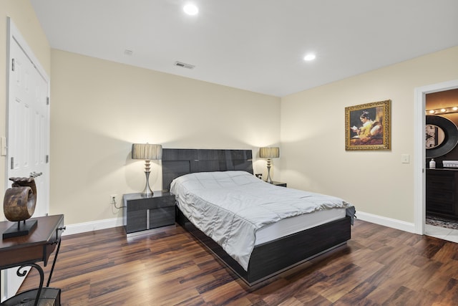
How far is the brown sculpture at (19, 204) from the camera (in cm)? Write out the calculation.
Edge pixels: (19, 177), (19, 236)
Actual size ≈ 31.1 cm
Size in the image = 236 − 177 = 59 px
Focal length ≈ 210 px
Distance from the camera = focal length × actual size / size in the image = 210 × 31.1 / 59 = 110.7 cm
